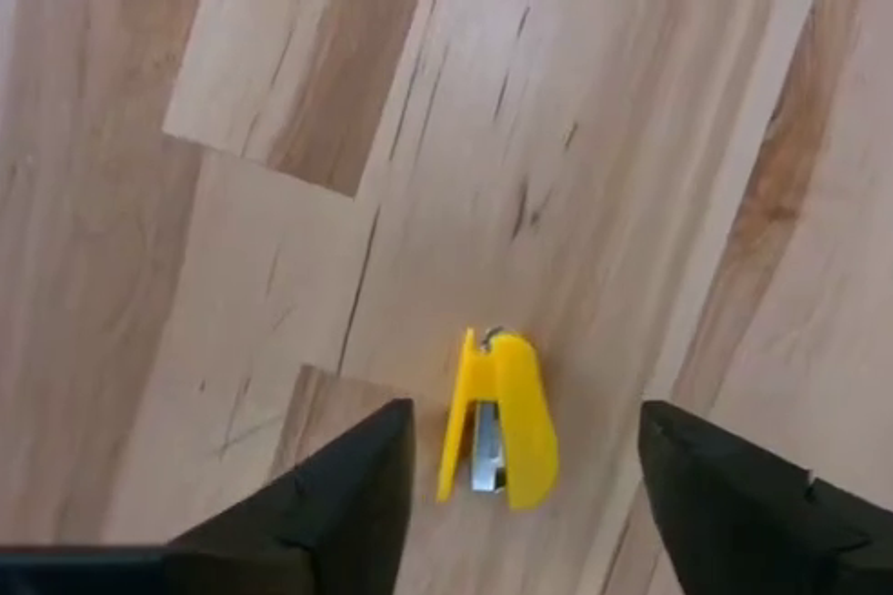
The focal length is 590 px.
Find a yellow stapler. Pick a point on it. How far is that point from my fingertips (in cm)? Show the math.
Where the fingertips would meet: at (528, 435), depth ≈ 11.0 cm
Yellow stapler: at (499, 392), depth ≈ 12.7 cm
Forward = object depth - fingertip depth = 12.7 - 11.0 = 1.7 cm
Right of the fingertips ≈ -0.5 cm
Down from the fingertips ≈ -0.6 cm
Distance = √(forward² + right² + down²) = √(1.7² + (-0.5)² + (-0.6)²) = 1.9 cm
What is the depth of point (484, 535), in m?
0.149
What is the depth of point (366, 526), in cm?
7.5
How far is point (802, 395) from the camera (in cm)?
15.6
